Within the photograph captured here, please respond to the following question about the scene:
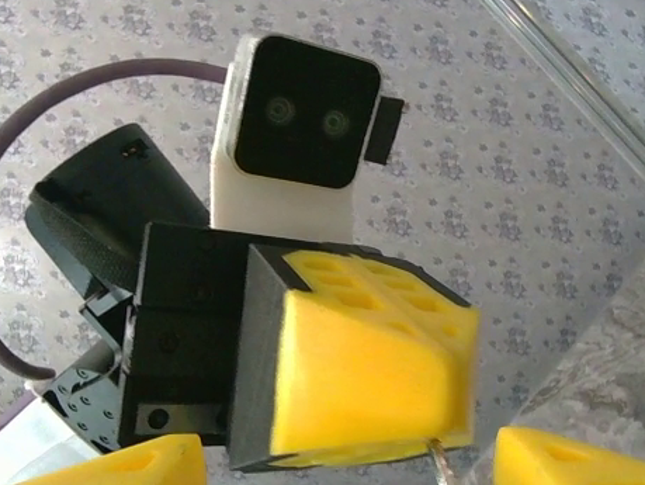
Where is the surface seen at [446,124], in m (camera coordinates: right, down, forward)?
(0.185, -0.176, 0.816)

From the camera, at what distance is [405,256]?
79.9 cm

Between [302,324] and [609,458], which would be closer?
[609,458]

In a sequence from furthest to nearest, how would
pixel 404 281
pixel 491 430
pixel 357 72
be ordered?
pixel 491 430, pixel 357 72, pixel 404 281

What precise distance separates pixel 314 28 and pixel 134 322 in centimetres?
72.3

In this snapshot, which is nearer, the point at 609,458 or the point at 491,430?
the point at 609,458

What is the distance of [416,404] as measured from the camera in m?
0.10

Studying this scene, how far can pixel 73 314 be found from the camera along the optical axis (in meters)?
0.73

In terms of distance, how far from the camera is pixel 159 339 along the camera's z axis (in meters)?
0.16

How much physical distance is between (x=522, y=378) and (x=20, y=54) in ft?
2.76

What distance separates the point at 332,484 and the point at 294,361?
73.3cm

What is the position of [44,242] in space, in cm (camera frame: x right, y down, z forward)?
(-12.7, 0.0, 25.5)

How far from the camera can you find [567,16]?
2.537ft

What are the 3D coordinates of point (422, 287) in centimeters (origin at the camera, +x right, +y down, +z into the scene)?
(2.6, 1.2, 14.3)

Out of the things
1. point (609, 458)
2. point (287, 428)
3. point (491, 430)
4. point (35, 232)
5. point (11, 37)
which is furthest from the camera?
point (491, 430)

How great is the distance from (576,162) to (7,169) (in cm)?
81.8

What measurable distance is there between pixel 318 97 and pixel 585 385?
0.63 metres

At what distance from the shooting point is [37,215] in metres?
0.24

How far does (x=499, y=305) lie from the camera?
0.81 meters

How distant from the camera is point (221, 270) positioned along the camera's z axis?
0.536ft

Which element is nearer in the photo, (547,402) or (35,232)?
(35,232)

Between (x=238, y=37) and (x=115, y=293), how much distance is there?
617mm

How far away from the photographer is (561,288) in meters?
0.83
